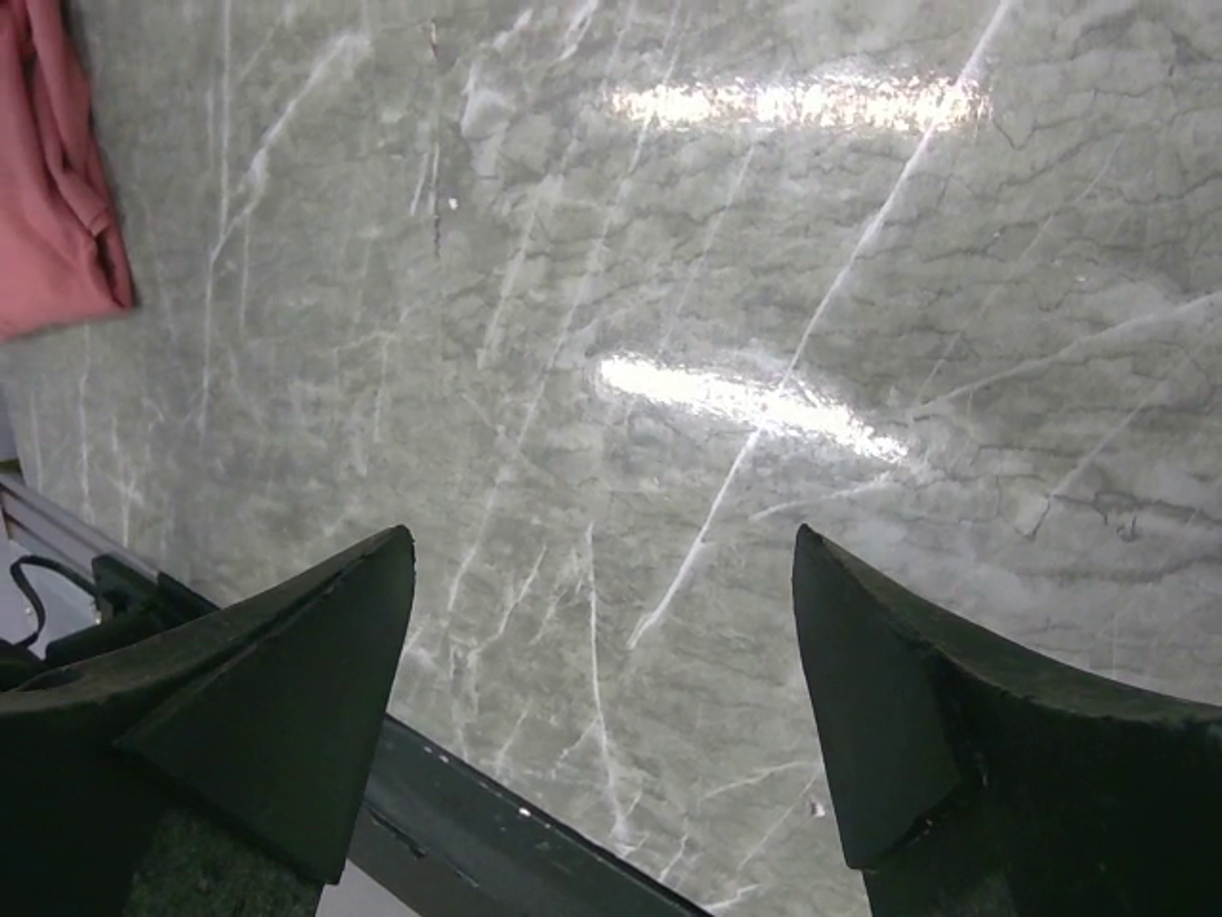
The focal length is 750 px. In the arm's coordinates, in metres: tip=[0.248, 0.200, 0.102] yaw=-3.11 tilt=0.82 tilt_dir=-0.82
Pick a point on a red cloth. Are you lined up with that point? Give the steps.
Red cloth: pixel (65, 272)
Going straight down, the gripper lands at: (791, 443)
Error right in the image ≈ -0.428 m
Error up in the image ≈ 0.038 m
Image right, in the arm's axes = (cos(yaw), sin(yaw)) = (cos(-3.11), sin(-3.11)) = (-1.000, -0.032)
Image up, in the arm's axes = (-sin(yaw), cos(yaw)) = (0.032, -1.000)
Move = error right × image right + error up × image up = -0.428 × (-1.000, -0.032) + 0.038 × (0.032, -1.000) = (0.429, -0.024) m
New position = tip + move = (0.248, 0.200) + (0.429, -0.024) = (0.677, 0.176) m
Length of the move = √(0.429² + (-0.024)²) = 0.430 m
Lined up (within 0.02 m)? 0.430 ≥ 0.02, so no
